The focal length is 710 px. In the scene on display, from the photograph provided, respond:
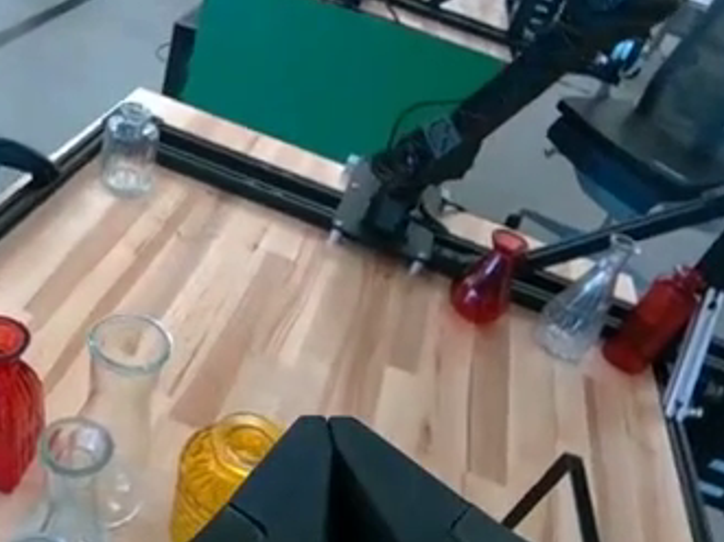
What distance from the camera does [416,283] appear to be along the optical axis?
0.868 meters

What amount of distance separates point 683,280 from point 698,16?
2217mm

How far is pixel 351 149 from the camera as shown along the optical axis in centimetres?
191.1

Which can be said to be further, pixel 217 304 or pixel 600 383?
pixel 600 383

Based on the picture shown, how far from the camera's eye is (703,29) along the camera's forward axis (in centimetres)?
266.6

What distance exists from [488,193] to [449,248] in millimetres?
2071

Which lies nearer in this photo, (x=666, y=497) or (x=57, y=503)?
(x=57, y=503)

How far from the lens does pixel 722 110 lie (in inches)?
100.77

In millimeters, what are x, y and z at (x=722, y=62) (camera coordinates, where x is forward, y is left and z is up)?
(2595, -1191, 692)

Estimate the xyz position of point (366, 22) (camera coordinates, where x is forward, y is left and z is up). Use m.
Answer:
(1.735, -0.003, 0.583)

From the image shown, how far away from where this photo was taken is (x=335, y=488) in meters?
0.082

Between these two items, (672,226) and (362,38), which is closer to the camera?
(672,226)

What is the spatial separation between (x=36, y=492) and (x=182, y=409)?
169 millimetres

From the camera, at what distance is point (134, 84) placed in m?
2.944

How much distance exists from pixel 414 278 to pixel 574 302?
181 mm

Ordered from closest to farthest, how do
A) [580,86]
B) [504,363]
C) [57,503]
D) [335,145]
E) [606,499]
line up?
[57,503], [606,499], [504,363], [335,145], [580,86]

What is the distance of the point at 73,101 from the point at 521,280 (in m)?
2.291

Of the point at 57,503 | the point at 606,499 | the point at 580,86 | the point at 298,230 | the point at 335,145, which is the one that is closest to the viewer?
the point at 57,503

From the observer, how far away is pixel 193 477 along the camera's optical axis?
1.299ft

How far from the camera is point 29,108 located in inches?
99.43

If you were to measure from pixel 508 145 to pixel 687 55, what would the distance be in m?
0.701

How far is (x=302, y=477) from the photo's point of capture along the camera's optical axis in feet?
0.261

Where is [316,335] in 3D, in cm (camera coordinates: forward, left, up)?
(72.8, 4.9, -6.7)
